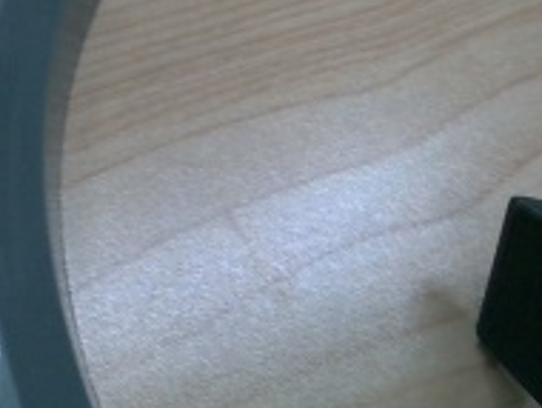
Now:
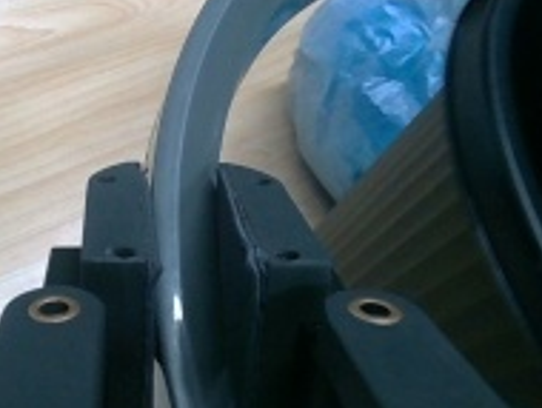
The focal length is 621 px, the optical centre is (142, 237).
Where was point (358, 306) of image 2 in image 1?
on the gripper
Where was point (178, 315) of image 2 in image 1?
moved
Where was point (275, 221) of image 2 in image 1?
on the gripper
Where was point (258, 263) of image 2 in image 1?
moved
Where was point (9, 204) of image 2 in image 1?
out of view
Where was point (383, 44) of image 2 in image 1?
out of view
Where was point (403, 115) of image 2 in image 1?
out of view
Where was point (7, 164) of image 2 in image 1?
out of view
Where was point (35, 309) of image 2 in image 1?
on the gripper
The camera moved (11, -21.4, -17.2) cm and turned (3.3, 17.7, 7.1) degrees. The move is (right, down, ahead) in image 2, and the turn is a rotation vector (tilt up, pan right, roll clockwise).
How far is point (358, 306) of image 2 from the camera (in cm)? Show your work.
In image 1: it moves with the camera, so can't triangulate
Estimated depth ≈ 7.7 cm
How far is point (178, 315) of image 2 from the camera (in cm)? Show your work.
In image 1: it moved, so can't triangulate
Estimated depth ≈ 9.1 cm
